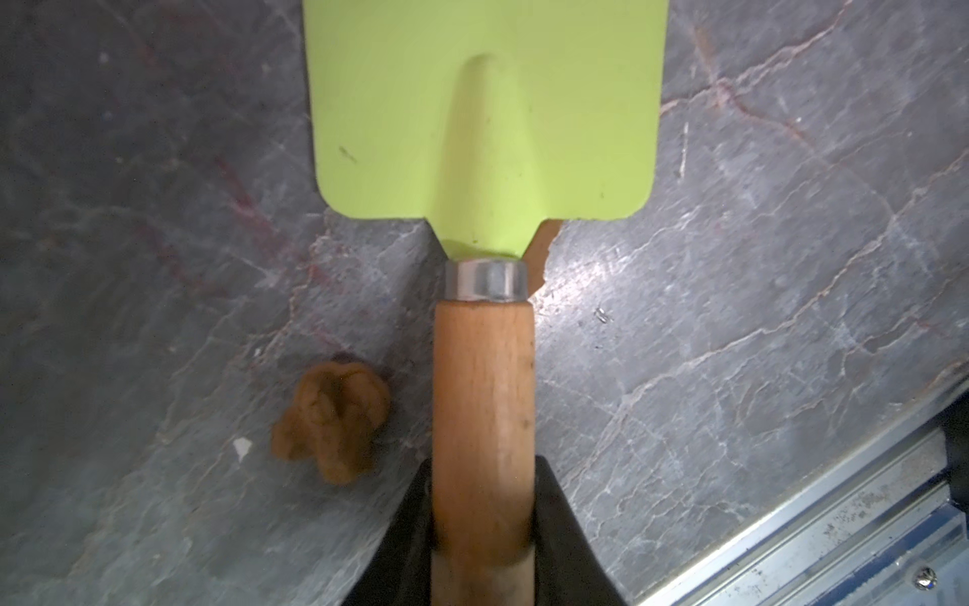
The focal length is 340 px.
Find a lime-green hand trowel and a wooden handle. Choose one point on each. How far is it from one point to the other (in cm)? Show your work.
Lime-green hand trowel: at (486, 108), depth ≈ 7.4 cm
Wooden handle: at (482, 461), depth ≈ 6.7 cm
Offset across the image ≈ 6.8 cm
Depth offset = 7.4 - 6.7 = 0.7 cm
Distance = sqrt(offset across the image^2 + depth offset^2) = sqrt(6.8^2 + 0.7^2) = 6.8 cm
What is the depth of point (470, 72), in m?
0.07
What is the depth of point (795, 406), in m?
0.12
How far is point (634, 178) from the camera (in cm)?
8.5
